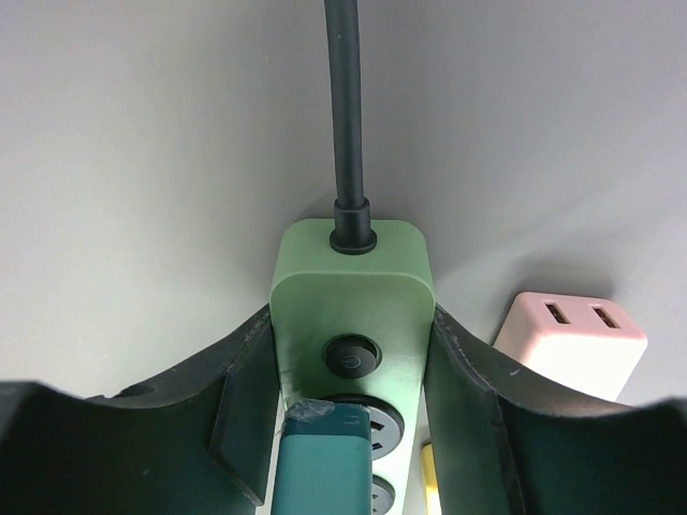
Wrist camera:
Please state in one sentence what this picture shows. The picture shows a dark gripper positioned around a green power strip with a dark cable, with a pink and white block-shaped object lying nearby on a pale grey surface.
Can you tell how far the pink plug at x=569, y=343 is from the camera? Looks like 13.4 cm.
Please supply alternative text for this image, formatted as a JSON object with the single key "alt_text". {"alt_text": "A gripper around a green power strip with a dark cable, beside a pink and white block with two slots on a grey surface"}
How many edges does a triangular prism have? Nine edges
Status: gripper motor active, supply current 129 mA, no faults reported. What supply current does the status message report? The reported supply current is 129 mA.
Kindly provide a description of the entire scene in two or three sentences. A light green power strip with a dark cable, a round black button and round grey sockets lies on a plain pale grey surface. The dark jaws of a gripper are on either side of it, and a teal object is in front of it at the bottom of the view. To the right are a small pink and white block with two rectangular slots and part of a yellow object.
